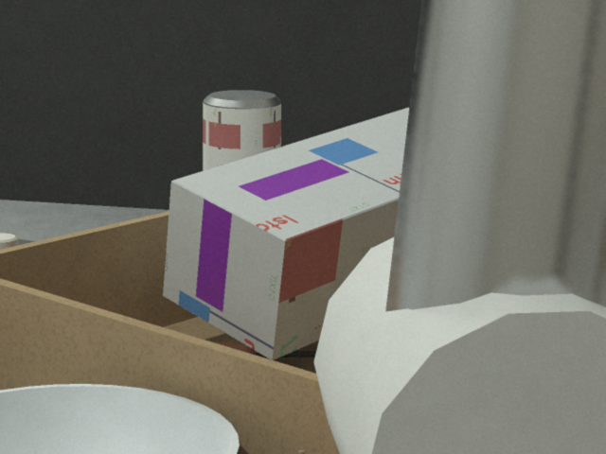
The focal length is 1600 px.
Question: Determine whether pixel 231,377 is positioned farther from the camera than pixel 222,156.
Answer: No.

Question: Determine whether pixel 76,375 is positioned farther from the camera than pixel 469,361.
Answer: Yes.

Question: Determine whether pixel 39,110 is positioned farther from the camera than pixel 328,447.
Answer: Yes.

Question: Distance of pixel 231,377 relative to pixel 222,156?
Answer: ~35.6 centimeters.

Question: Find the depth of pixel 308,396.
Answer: ~70.5 centimeters.

